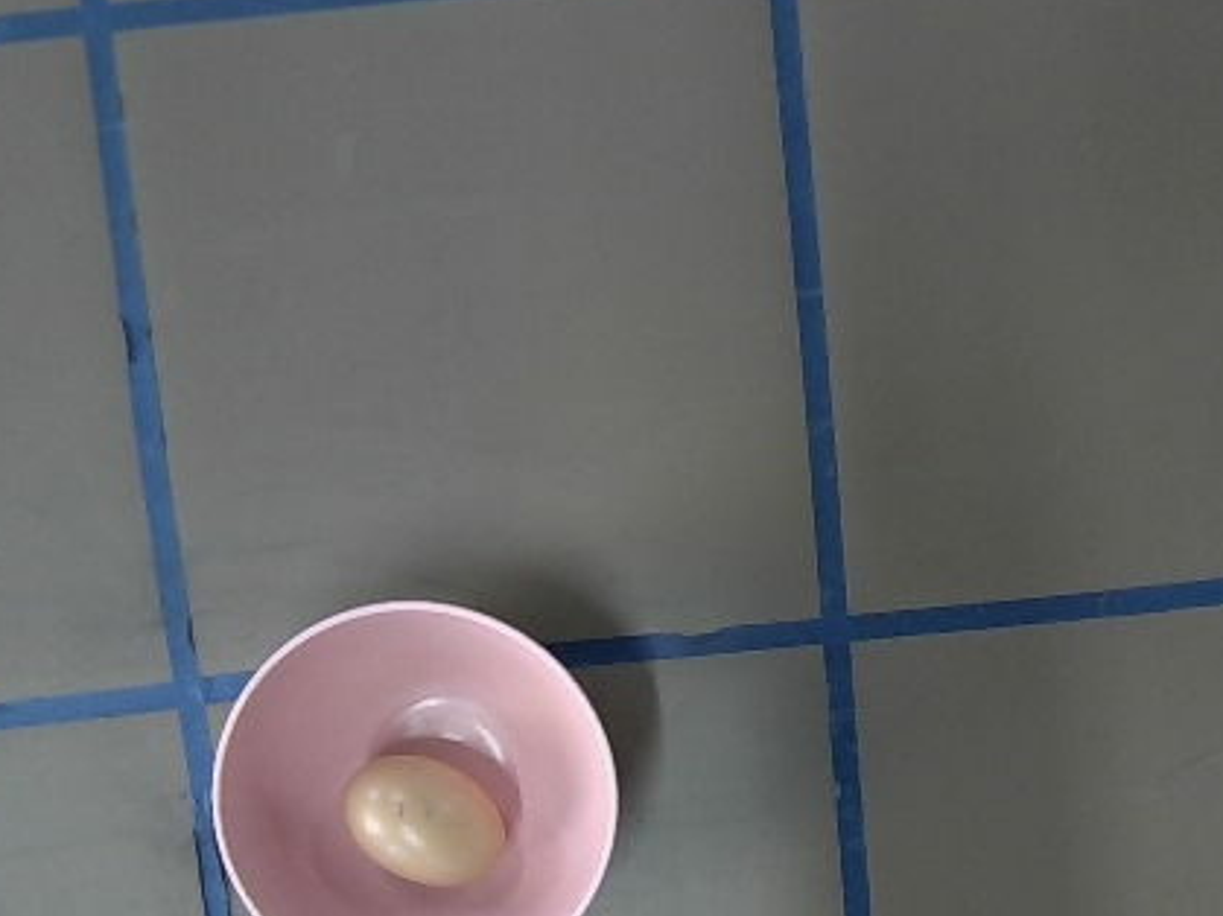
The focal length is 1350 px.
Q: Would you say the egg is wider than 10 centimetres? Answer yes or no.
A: No.
